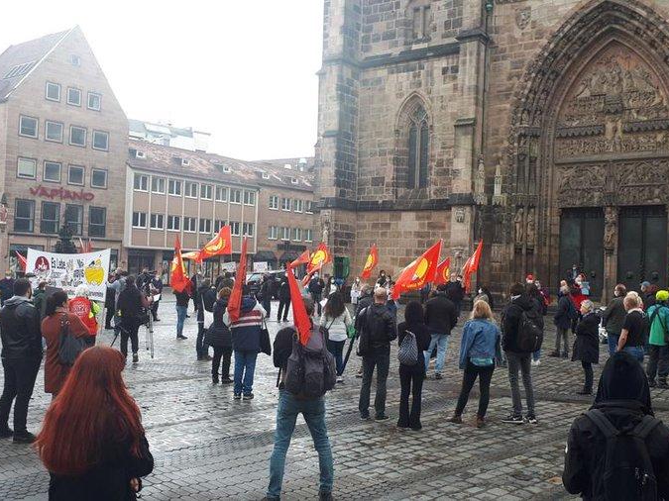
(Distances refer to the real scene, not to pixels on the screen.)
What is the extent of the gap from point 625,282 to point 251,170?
157 feet

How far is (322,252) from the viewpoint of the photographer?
26.4 m

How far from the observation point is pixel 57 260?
1381cm

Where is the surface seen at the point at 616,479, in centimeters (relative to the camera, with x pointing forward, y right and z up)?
(352, 132, -107)

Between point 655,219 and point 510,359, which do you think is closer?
point 510,359

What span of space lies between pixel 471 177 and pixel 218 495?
23093 mm

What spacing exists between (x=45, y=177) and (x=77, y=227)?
13.3 ft

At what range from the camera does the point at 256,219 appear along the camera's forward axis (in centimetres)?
6833

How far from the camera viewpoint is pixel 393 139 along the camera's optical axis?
3197 centimetres

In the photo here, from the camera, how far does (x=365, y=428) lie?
9.67m

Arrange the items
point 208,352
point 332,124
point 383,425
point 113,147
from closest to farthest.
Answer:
point 383,425, point 208,352, point 332,124, point 113,147

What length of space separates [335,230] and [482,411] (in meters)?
22.7

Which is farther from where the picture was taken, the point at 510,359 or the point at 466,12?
the point at 466,12

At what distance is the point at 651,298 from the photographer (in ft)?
47.6

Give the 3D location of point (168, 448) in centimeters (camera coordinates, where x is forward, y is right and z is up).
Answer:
(842, -182, -217)

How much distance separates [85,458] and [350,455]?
5.05 m

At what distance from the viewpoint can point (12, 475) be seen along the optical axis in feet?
23.7

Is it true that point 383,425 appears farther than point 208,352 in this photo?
No

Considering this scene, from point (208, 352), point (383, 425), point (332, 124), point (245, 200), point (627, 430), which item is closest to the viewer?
point (627, 430)

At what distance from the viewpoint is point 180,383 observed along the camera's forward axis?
12.8 meters

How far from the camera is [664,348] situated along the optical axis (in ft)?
43.6

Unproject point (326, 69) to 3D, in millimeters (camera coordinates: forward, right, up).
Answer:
(32559, -334, 7729)

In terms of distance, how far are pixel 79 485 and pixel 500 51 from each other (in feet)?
92.4
